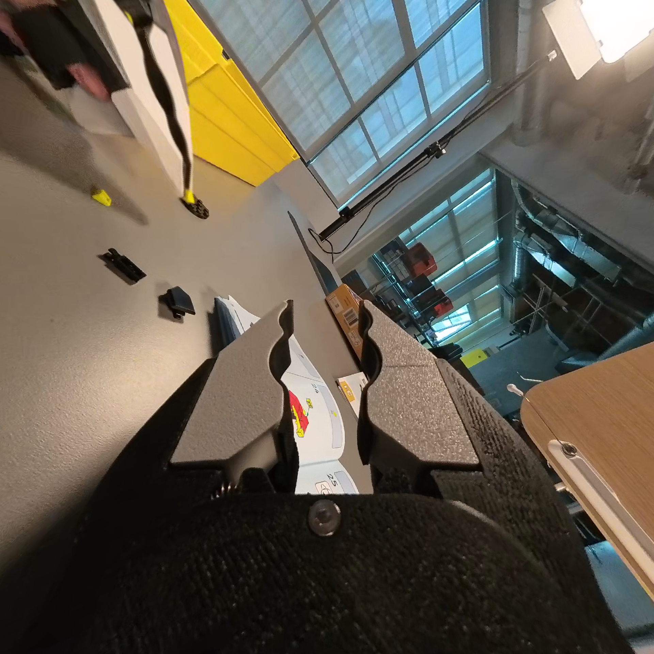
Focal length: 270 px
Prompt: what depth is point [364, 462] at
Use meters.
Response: 0.266 m

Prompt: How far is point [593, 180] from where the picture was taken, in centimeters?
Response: 243.8 cm

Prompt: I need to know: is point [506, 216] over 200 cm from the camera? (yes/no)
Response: Yes

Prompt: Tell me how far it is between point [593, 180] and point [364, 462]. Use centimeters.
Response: 349.3 cm

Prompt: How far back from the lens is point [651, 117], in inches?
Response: 75.8 in

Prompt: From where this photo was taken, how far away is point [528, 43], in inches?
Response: 84.4 in

